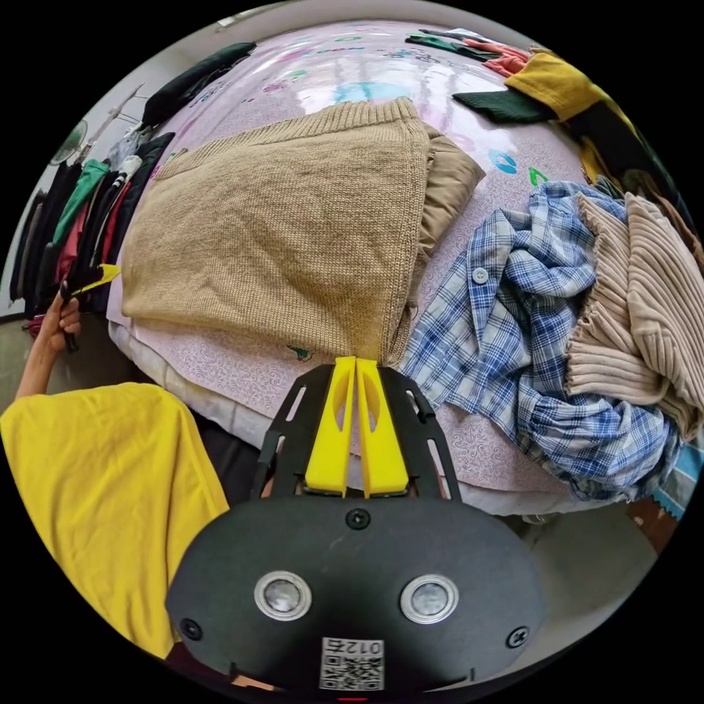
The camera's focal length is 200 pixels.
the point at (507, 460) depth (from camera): 21.7 cm.
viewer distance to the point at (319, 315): 22.4 cm.
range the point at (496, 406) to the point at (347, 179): 31.8 cm.
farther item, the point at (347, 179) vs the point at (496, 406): The point at (496, 406).
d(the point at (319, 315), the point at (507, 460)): 31.6 cm.
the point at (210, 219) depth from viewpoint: 20.6 cm.
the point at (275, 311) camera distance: 23.0 cm.
